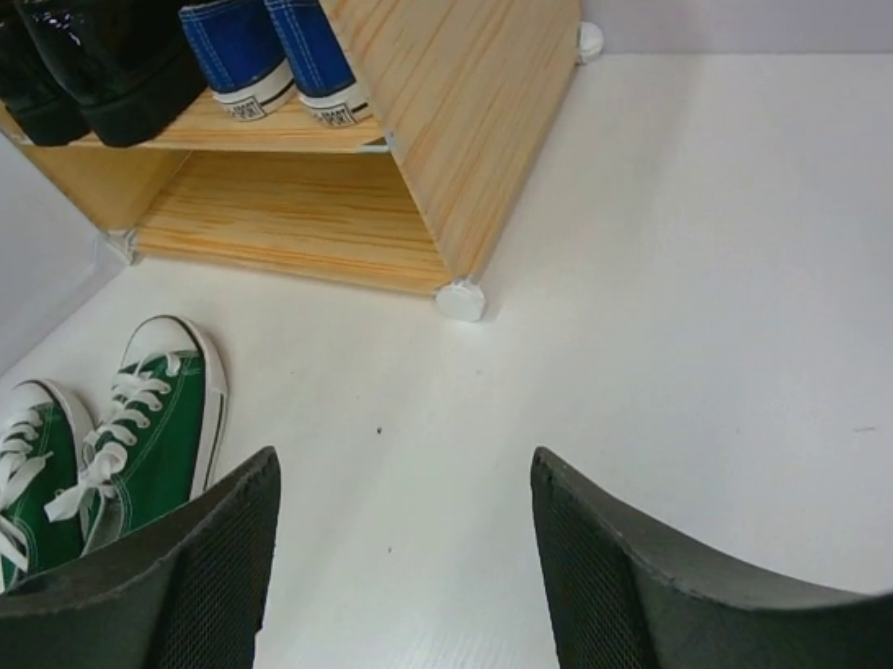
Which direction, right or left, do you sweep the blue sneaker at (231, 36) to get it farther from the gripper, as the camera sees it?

left

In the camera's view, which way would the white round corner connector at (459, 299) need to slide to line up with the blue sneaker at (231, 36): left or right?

left

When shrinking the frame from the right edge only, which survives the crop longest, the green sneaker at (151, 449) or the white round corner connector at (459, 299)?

the green sneaker

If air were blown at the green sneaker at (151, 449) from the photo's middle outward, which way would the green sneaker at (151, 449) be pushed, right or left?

left

